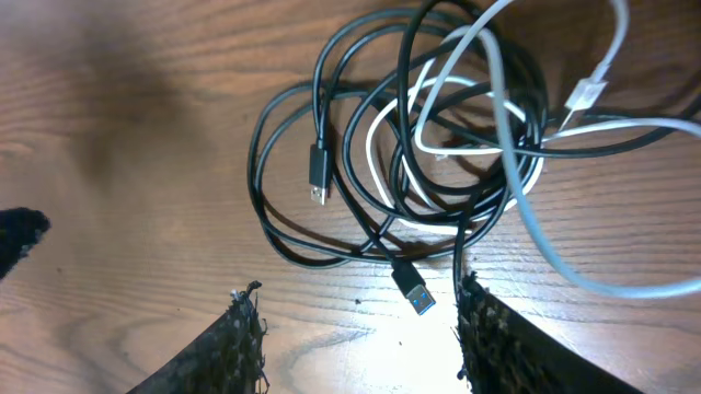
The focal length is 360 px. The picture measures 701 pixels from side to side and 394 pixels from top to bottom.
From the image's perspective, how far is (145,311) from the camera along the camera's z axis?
33.7 cm

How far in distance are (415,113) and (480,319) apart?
15.6cm

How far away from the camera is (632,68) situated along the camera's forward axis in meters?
0.170

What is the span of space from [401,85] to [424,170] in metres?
0.059

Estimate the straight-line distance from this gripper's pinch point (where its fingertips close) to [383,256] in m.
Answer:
0.140

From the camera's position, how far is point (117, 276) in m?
0.347

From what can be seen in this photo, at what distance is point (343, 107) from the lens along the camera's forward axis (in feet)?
0.761

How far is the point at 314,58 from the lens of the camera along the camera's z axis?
23.5cm

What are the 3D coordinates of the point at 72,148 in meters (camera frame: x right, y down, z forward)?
(-0.273, -0.047, 0.350)

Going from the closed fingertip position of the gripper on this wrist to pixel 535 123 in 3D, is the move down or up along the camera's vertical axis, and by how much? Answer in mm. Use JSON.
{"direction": "up", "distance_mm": 71}

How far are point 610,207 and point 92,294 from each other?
453mm

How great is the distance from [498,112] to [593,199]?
0.221 feet

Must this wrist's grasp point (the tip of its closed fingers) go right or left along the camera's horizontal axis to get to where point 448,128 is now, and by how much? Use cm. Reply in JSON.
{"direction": "right", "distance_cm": 5.6}

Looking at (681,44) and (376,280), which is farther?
(376,280)

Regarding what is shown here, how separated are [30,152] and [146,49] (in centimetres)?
20.9

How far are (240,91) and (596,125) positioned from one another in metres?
0.224

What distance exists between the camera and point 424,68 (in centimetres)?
20.1

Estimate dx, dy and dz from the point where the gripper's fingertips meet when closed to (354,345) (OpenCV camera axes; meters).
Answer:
(0.005, 0.071, 0.156)

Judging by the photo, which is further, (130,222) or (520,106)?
(130,222)

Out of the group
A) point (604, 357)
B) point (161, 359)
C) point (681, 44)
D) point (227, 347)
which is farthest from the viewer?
point (161, 359)

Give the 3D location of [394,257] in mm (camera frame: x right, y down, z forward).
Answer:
(30, 40, 228)

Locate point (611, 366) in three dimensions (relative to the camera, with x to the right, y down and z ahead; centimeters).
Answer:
(14.2, 9.2, 18.9)

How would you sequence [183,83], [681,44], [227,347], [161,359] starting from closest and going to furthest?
[227,347] → [681,44] → [183,83] → [161,359]

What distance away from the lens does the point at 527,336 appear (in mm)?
63

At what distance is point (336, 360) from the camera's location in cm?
25.8

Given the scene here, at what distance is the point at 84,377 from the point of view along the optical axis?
15.51 inches
